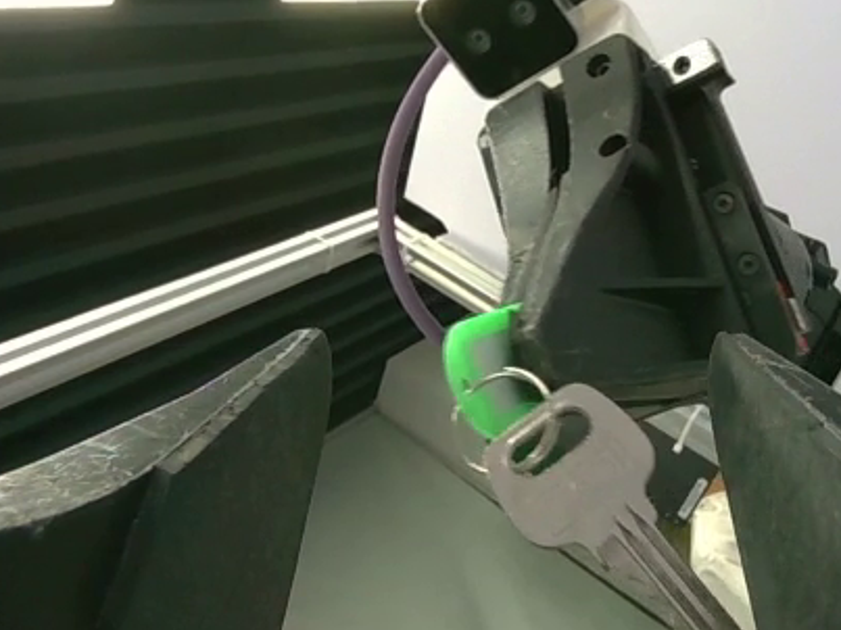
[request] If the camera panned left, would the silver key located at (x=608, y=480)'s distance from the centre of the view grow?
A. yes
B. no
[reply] A. yes
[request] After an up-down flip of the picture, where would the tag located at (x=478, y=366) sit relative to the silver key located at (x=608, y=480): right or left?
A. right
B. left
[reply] B. left
